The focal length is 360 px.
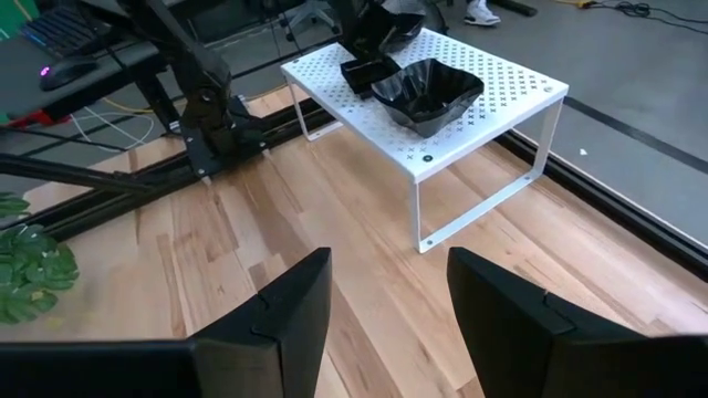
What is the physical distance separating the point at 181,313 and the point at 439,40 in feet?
1.648

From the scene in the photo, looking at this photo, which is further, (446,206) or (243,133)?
(243,133)

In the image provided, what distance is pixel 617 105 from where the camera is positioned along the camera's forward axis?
73.47 inches

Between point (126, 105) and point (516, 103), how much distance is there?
2902 millimetres

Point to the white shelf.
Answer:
(489,81)

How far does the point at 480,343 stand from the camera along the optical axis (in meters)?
0.084

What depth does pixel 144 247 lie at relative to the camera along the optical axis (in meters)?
0.514

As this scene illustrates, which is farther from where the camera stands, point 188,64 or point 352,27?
point 188,64

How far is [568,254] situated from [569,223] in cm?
4.7

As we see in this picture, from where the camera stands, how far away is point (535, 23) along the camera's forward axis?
8.590ft

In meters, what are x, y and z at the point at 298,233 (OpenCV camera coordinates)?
(-0.086, 0.048, 0.488)

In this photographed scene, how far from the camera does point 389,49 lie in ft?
1.626

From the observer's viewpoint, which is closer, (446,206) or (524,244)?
(524,244)

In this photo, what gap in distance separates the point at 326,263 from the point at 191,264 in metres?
0.446

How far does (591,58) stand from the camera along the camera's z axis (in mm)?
2209

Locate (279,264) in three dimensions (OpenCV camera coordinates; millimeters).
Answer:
(-104, 84, 457)

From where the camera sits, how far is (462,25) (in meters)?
2.782

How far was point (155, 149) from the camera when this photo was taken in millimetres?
684
